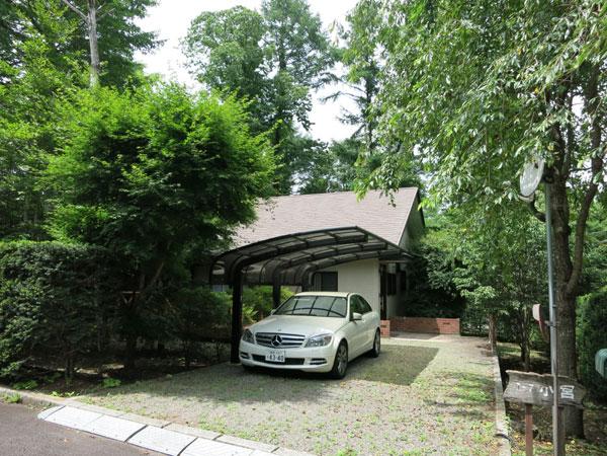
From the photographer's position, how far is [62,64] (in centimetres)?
1489

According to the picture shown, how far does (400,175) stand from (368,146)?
3.26 ft

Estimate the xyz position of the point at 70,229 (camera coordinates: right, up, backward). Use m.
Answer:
(-4.55, -0.03, -8.19)

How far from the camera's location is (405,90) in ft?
22.8

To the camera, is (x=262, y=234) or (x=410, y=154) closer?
(x=410, y=154)

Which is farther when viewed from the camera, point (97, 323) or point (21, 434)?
point (97, 323)

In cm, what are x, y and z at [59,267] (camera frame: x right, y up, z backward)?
(-388, -62, -667)

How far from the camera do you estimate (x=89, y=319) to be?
23.3ft

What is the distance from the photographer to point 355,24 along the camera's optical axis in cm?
736

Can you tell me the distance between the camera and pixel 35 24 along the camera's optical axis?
15367 mm

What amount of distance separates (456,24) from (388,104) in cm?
174

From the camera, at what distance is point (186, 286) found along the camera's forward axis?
29.7 feet

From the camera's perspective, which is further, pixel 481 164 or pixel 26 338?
pixel 26 338

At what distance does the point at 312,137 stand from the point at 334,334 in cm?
2714

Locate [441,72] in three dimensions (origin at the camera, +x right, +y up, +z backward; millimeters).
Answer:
(1926, 2166, -5852)

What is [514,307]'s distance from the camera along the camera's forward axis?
34.7ft

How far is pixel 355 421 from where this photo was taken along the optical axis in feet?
18.0

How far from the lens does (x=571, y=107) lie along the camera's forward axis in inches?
255

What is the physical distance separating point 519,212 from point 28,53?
13.7 m

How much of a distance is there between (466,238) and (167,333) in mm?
6085

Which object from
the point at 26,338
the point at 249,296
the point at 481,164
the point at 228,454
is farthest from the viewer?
the point at 249,296

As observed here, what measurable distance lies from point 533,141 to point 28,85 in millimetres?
13180

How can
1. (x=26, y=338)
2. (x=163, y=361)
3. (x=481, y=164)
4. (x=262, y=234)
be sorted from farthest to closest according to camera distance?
(x=262, y=234) > (x=163, y=361) > (x=26, y=338) > (x=481, y=164)
